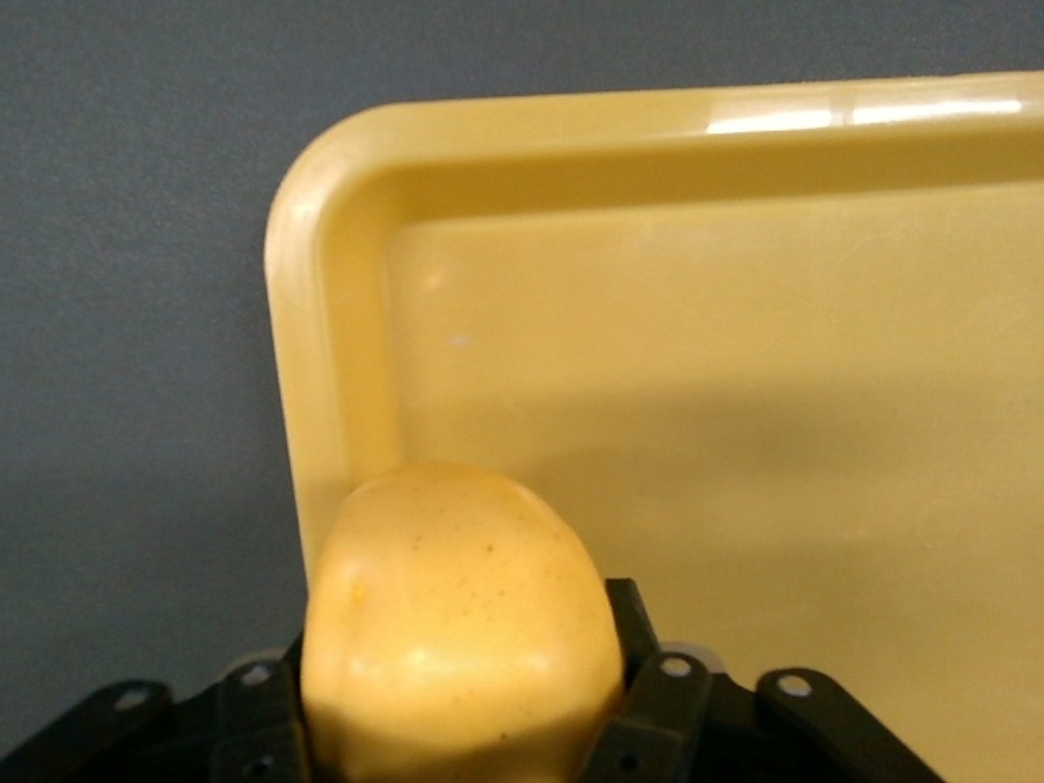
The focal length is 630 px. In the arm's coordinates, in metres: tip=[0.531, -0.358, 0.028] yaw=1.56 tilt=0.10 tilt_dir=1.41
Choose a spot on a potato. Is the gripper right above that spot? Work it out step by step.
Potato: pixel (462, 656)
Going straight down, the gripper lands at: (483, 588)
Error right in the picture ≈ -0.005 m
Error up in the picture ≈ 0.026 m (measured in the arm's xy plane; from this camera angle, the point appears below the landing spot)
Picture right, in the arm's axes = (cos(yaw), sin(yaw)) = (cos(1.56), sin(1.56)) = (0.011, 1.000)
Picture up, in the arm's axes = (-sin(yaw), cos(yaw)) = (-1.000, 0.011)
Move = error right × picture right + error up × picture up = -0.005 × (0.011, 1.000) + 0.026 × (-1.000, 0.011) = (-0.026, -0.005) m
Target = tip + move = (0.531, -0.358) + (-0.026, -0.005) = (0.505, -0.363) m
Distance to move = √((-0.026)² + (-0.005)²) = 0.026 m
Lined up (within 0.02 m)? 0.026 ≥ 0.02, so no
